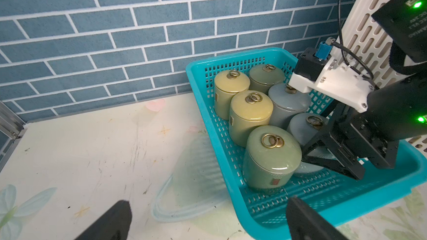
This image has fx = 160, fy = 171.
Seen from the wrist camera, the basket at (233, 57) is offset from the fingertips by six centimetres right.
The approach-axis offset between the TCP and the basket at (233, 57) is thirty-six centimetres.
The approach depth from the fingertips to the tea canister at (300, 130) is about sixteen centimetres.
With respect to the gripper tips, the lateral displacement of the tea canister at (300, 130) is fifteen centimetres right.
